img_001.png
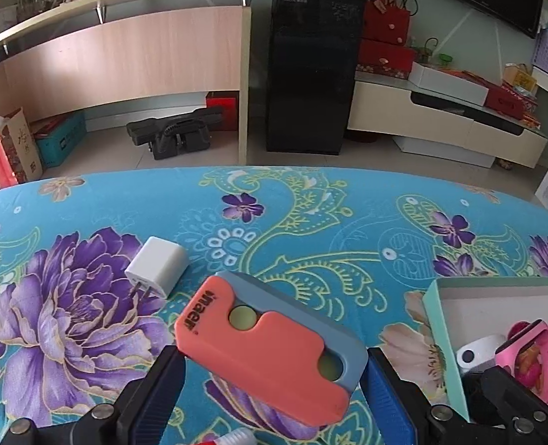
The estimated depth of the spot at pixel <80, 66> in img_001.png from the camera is 42 inches.
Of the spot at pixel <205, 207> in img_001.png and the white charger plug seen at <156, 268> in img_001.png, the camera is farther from the spot at pixel <205, 207> in img_001.png.
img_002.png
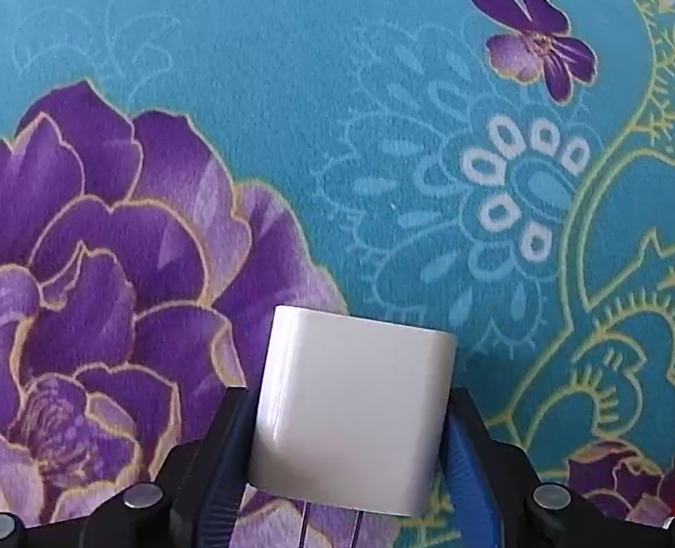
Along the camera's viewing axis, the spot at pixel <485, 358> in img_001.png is 6 inches out.
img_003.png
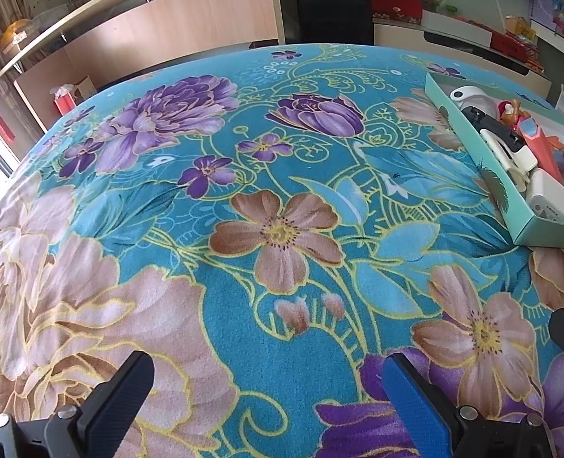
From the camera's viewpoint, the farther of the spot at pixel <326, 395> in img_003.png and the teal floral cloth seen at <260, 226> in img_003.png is the teal floral cloth seen at <260, 226> in img_003.png.
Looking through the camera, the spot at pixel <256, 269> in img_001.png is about 10 inches away.
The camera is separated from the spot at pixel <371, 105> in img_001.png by 47 inches.
